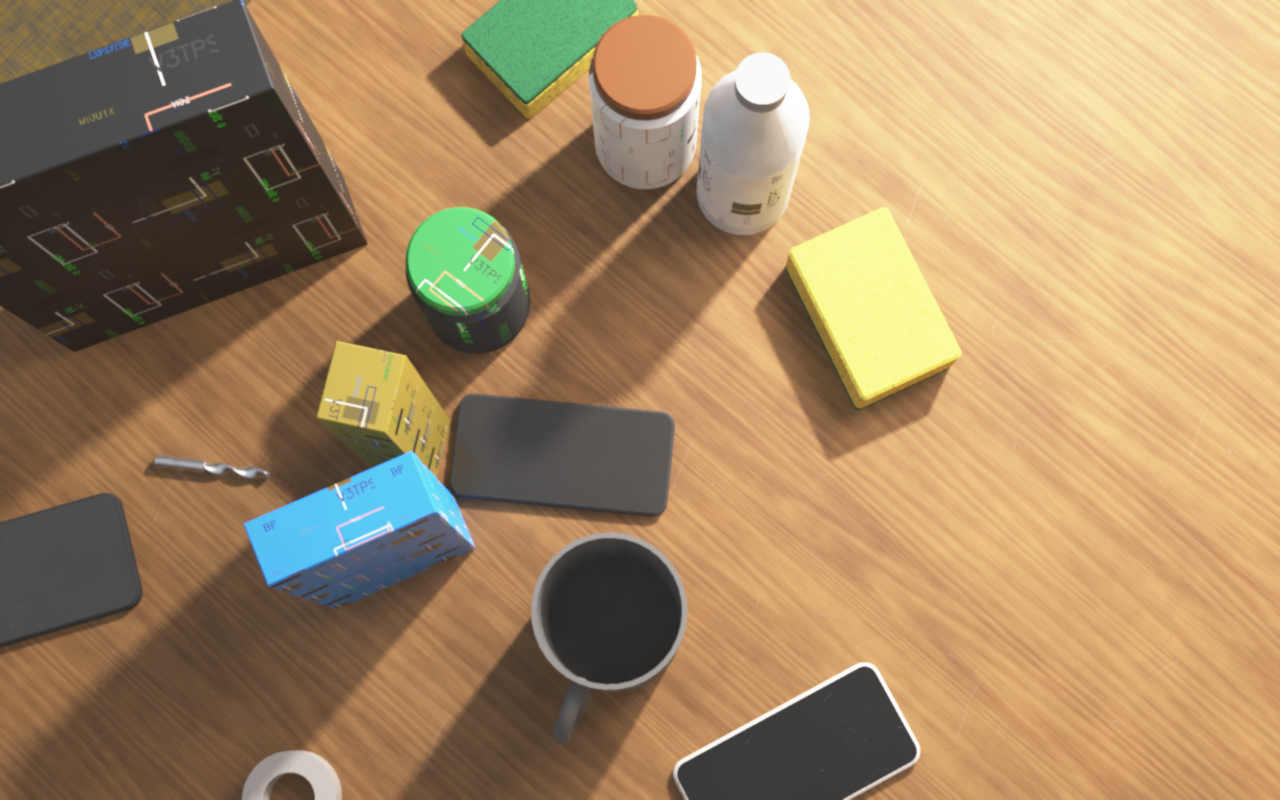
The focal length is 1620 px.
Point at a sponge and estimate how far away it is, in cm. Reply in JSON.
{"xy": [540, 45], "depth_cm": 106.8}
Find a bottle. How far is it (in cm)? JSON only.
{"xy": [751, 146], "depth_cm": 93.0}
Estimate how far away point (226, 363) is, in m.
1.062
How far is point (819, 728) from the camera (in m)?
1.007
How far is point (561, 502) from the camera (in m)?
1.035
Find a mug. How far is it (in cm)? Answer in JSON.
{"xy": [607, 618], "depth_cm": 102.5}
